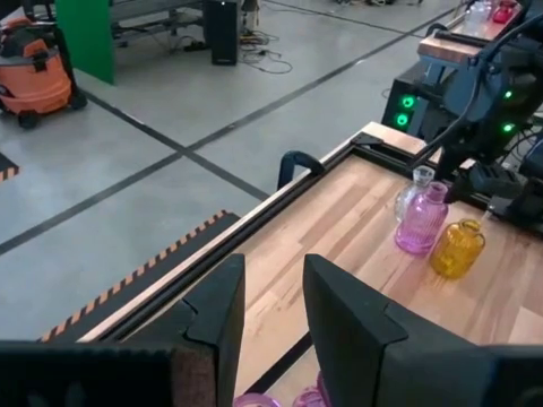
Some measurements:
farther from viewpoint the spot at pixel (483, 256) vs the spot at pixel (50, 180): The spot at pixel (50, 180)
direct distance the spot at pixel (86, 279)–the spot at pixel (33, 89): 1.6 m
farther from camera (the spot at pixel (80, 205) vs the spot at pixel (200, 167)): The spot at pixel (200, 167)
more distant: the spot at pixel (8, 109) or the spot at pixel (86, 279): The spot at pixel (8, 109)
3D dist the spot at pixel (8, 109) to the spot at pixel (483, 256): 3.0 m
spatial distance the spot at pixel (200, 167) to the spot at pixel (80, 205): 0.7 m
